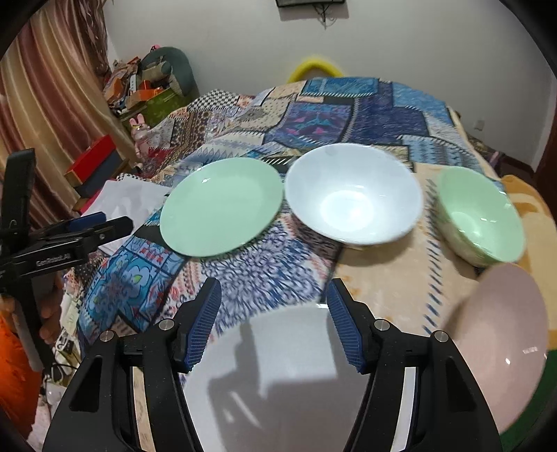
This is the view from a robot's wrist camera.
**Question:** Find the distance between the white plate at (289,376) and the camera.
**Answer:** 13.9 cm.

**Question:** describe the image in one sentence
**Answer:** Several plates and bowls in pale colours sit on a table with a patterned patchwork cloth, with black gripper fingers in front and a person's hand holding a black device at the left.

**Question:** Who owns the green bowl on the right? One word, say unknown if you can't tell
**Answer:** Unknown

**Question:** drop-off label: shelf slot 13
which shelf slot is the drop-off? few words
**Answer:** Shelf slot 13

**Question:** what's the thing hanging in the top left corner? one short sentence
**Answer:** It's a brown curtain.

